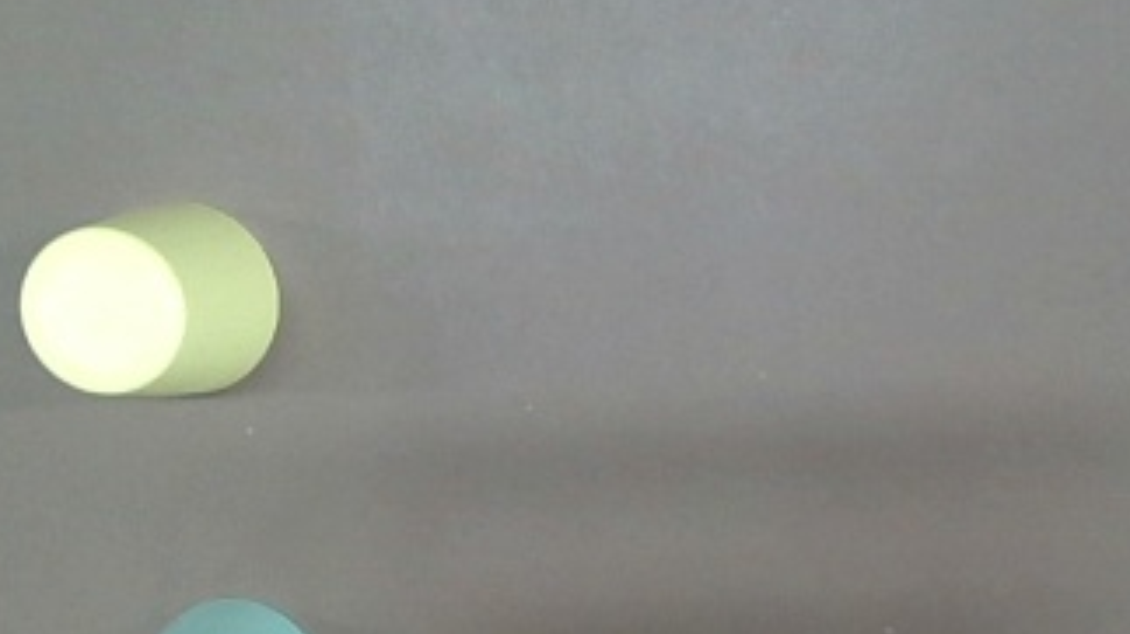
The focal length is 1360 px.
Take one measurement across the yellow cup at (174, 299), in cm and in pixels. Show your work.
True size ≈ 9.6 cm
Endpoints: (22, 299), (278, 299)
Apparent size = 278 - 22 = 256 px
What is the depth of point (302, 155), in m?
0.528
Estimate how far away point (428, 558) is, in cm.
55.7
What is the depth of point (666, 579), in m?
0.558
